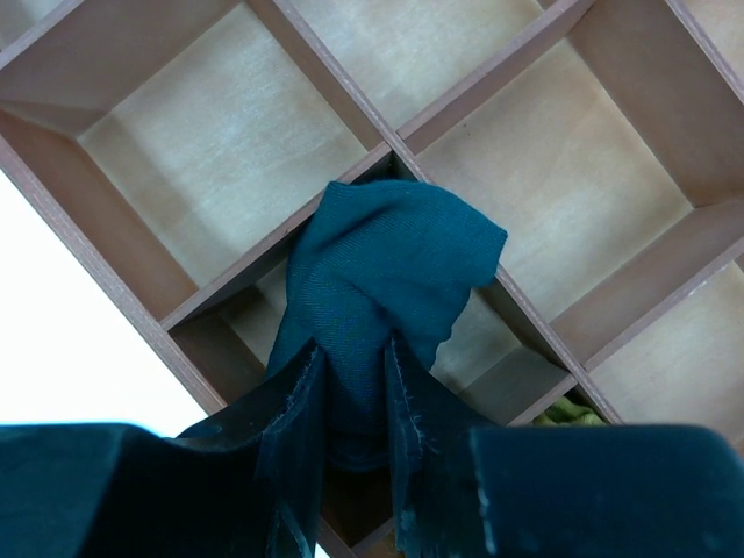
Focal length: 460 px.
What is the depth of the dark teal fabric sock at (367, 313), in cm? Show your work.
True size: about 5.1 cm
Endpoints: (287, 268), (435, 352)
Apparent size = sqrt((435 - 287)^2 + (352 - 268)^2) = 170 px
Depth = focal length * true size / apparent size = 460 * 5.1 / 170 = 13.8 cm
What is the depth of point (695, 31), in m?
0.125
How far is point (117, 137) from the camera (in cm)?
16.9
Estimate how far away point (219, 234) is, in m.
0.171
